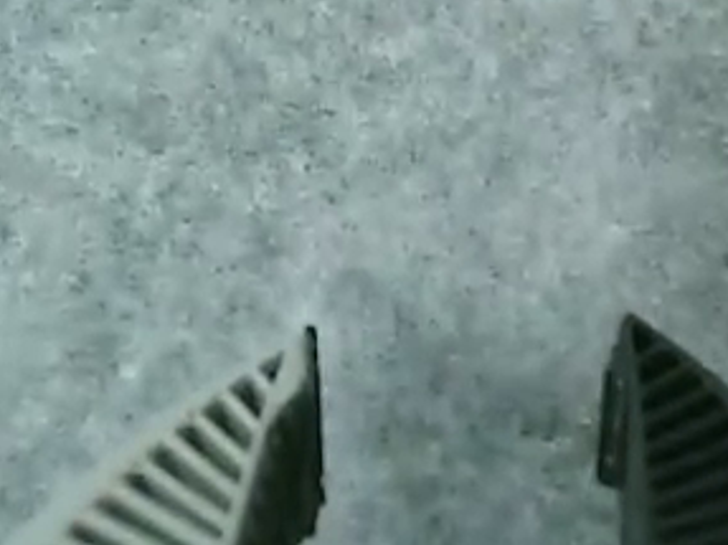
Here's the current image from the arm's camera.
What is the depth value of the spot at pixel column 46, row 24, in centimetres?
18.6 cm, roughly.
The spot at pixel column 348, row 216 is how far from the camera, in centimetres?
The spot at pixel column 348, row 216 sits about 17.6 cm away.
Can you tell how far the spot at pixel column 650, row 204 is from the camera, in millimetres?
Maybe 175 mm.
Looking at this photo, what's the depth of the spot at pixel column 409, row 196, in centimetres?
Approximately 17.6 cm.
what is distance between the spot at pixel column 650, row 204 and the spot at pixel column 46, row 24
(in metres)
It's about 0.100 m.
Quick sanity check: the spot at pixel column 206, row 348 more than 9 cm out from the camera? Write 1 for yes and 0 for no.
1
